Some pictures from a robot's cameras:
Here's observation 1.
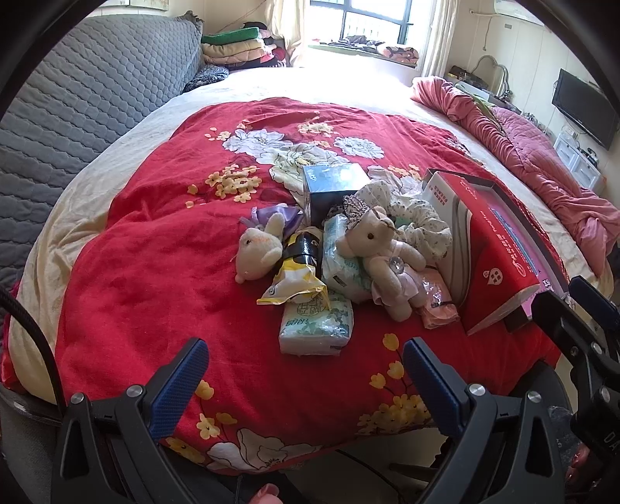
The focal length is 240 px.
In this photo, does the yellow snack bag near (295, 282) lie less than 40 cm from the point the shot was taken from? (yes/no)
yes

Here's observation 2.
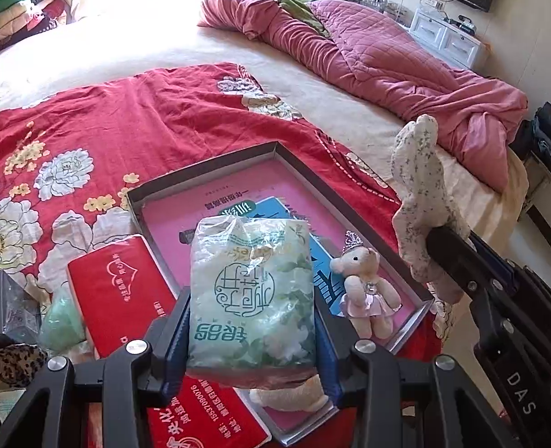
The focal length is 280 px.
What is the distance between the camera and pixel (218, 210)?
Roughly 32.6 cm from the viewpoint.

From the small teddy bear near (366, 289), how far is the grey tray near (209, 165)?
~23.8 cm

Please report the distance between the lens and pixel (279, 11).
About 75.8 cm.

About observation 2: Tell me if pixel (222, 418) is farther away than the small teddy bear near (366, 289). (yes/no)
no

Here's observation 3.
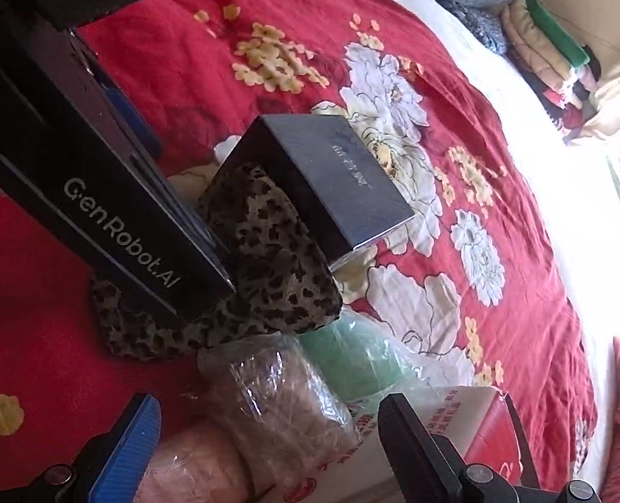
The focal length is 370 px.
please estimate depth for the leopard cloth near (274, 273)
Close to 15.4 cm.

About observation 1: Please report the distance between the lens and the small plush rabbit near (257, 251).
That's 21.0 cm.

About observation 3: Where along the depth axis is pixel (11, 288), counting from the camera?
The camera is 11.7 cm from pixel (11, 288).

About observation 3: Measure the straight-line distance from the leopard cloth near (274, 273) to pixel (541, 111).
Best guess: 162.1 cm.

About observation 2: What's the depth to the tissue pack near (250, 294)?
Its depth is about 10.3 cm.

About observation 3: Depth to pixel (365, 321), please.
Somewhere near 17.7 cm.

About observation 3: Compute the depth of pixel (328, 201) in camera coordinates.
The camera is 15.7 cm from pixel (328, 201).

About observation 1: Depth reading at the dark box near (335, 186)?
About 24.2 cm from the camera.

